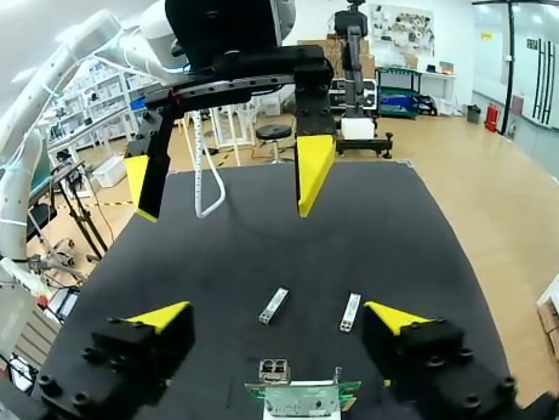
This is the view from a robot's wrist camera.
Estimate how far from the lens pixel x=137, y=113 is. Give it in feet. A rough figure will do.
About 13 ft from the camera.

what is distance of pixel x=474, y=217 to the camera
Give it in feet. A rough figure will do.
The camera is 5 ft from pixel x=474, y=217.

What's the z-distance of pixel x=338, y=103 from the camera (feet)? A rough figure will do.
Roughly 9 ft from the viewpoint.

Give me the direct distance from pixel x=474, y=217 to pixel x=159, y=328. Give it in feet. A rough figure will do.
Best guess: 6 ft.

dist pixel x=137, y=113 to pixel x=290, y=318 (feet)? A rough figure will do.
Estimated: 15 ft.

